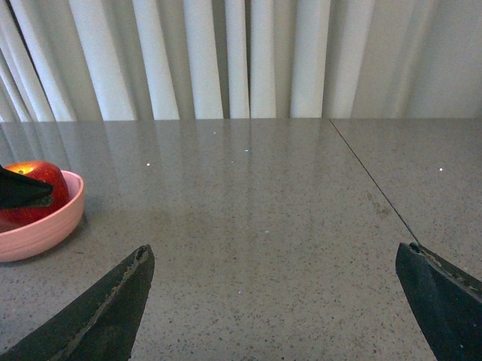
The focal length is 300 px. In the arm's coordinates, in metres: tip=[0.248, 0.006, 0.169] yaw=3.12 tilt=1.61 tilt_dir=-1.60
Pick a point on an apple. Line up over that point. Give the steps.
Apple: pixel (42, 171)
Where the gripper would land: below the picture
Offset right in the picture ≈ -0.234 m
Offset up in the picture ≈ 0.225 m
Picture right, in the arm's axes = (cos(yaw), sin(yaw)) = (cos(3.12), sin(3.12)) = (-1.000, 0.022)
Picture up, in the arm's axes = (-sin(yaw), cos(yaw)) = (-0.022, -1.000)
Move = offset right * picture right + offset up * picture up = -0.234 * (-1.000, 0.022) + 0.225 * (-0.022, -1.000) = (0.229, -0.230) m
New position = tip + move = (0.248, 0.006) + (0.229, -0.230) = (0.477, -0.224) m
Distance to move = sqrt(0.229^2 + (-0.230)^2) = 0.325 m
Lined up before moving (within 0.02 m)? 0.325 >= 0.02, so no
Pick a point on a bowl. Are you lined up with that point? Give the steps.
Bowl: pixel (31, 240)
Where the gripper would land: below the picture
Offset right in the picture ≈ -0.217 m
Offset up in the picture ≈ 0.154 m
Picture right, in the arm's axes = (cos(yaw), sin(yaw)) = (cos(3.12), sin(3.12)) = (-1.000, 0.022)
Picture up, in the arm's axes = (-sin(yaw), cos(yaw)) = (-0.022, -1.000)
Move = offset right * picture right + offset up * picture up = -0.217 * (-1.000, 0.022) + 0.154 * (-0.022, -1.000) = (0.214, -0.159) m
New position = tip + move = (0.248, 0.006) + (0.214, -0.159) = (0.462, -0.153) m
Distance to move = sqrt(0.214^2 + (-0.159)^2) = 0.267 m
Lined up (within 0.02 m)? 0.267 >= 0.02, so no
